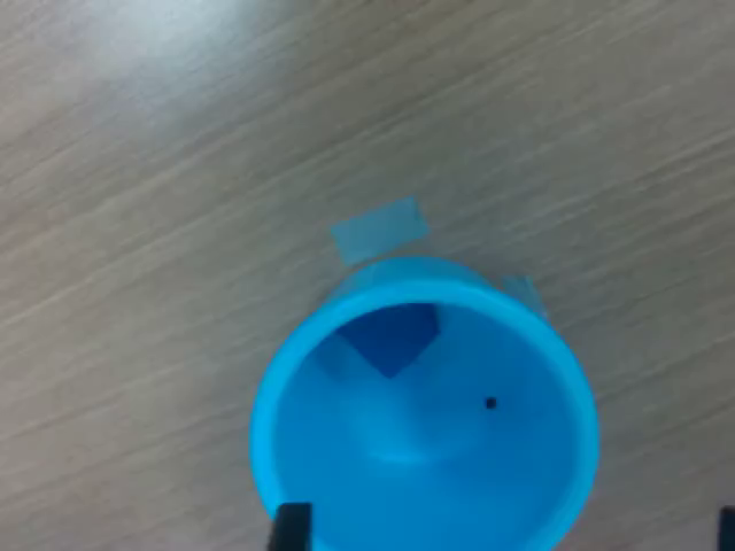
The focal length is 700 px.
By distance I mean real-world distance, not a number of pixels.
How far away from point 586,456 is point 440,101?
5.03 inches

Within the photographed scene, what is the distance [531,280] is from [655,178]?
2.22 inches

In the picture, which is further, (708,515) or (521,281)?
(708,515)

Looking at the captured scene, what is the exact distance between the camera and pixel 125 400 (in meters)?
0.28

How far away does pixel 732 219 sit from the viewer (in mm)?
256

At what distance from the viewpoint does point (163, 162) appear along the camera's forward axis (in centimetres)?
25.6

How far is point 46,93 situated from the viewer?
0.822 ft

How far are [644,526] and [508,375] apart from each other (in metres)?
0.09

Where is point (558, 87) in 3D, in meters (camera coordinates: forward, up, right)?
(0.246, 0.066, 0.067)

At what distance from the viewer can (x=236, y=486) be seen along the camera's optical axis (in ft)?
0.95

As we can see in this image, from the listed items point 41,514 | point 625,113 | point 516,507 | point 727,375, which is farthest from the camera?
point 41,514

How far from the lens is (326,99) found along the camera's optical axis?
24.9 centimetres

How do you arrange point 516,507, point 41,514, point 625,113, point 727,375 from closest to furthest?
1. point 516,507
2. point 625,113
3. point 727,375
4. point 41,514

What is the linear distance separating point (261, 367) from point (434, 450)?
0.07 meters

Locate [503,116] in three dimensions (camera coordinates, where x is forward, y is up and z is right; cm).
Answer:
(24.9, 5.7, 4.8)

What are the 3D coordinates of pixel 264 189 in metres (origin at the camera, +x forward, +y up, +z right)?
(0.258, 0.032, -0.037)

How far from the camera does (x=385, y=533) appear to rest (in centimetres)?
23.2

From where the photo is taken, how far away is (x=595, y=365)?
272 millimetres

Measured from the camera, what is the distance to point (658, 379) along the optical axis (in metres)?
0.27

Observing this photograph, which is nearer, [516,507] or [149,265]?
[516,507]

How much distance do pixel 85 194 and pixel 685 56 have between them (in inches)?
8.55

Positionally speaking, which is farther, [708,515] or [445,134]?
[708,515]

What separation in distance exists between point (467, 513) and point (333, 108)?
0.481 ft
